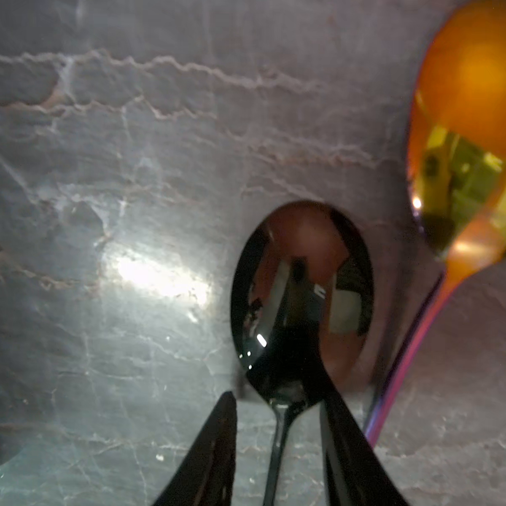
The distance from the fingertips to the spoon at (498, 122) is 95 mm.
